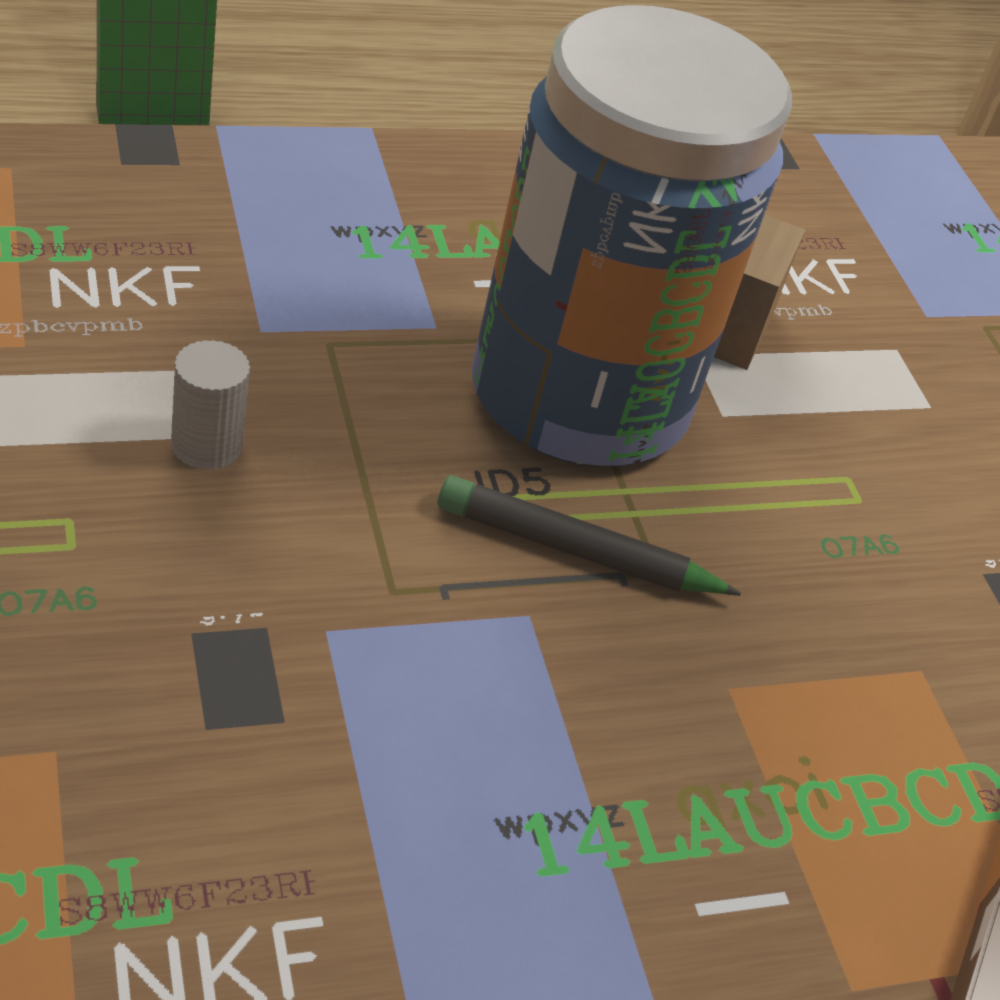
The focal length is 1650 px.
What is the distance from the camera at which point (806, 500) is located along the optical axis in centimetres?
52.4

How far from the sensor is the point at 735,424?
1.783 feet

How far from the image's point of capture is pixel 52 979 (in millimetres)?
370

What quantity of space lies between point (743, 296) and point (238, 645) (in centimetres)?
21.1

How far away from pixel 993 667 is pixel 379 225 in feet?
0.843

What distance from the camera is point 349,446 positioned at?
0.504 metres

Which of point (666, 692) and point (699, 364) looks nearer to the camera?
point (666, 692)

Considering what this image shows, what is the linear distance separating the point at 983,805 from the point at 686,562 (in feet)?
0.347

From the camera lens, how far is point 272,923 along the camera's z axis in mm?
389

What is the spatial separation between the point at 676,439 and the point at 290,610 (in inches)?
5.50

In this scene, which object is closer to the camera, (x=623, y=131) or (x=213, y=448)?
(x=623, y=131)

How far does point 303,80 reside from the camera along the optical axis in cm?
185.1

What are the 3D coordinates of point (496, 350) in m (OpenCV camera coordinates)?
(-0.001, -0.045, 0.502)

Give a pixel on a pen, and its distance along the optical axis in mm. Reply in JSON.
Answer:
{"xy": [577, 537], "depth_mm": 482}

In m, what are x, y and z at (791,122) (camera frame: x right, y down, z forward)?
(0.348, -0.451, 1.976)

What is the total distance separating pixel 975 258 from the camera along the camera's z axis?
2.089ft

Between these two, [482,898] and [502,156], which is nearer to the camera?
[482,898]

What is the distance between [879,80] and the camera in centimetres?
208.5

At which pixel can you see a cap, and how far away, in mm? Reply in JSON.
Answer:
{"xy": [209, 404], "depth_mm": 468}
